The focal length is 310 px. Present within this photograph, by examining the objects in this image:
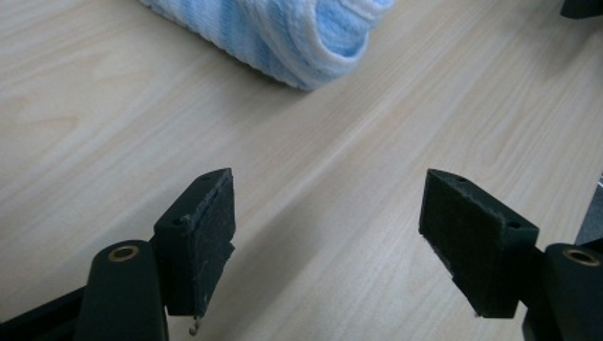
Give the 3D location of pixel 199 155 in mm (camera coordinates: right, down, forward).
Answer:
(-49, -7, 150)

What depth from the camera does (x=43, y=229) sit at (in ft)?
0.406

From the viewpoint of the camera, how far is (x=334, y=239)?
15.2 cm

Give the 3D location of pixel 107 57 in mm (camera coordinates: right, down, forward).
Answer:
(-99, -58, 156)

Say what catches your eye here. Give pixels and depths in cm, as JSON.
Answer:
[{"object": "towel", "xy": [285, 33], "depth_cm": 10.7}]

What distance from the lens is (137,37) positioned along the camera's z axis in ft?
0.537

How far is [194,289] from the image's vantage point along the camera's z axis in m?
0.070

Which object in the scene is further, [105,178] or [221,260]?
[105,178]

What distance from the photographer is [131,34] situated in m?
0.163

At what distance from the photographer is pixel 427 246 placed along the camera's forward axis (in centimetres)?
16.2

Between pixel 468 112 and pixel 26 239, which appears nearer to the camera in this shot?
pixel 26 239

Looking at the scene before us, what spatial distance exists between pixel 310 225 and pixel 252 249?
0.030 metres

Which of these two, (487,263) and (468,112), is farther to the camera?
(468,112)

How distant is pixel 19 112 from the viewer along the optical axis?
136 millimetres

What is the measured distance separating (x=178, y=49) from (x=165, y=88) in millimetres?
26

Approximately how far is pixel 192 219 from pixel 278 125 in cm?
10.2

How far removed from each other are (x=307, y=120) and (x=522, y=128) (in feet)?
0.503

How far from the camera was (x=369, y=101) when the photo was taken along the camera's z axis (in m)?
0.186
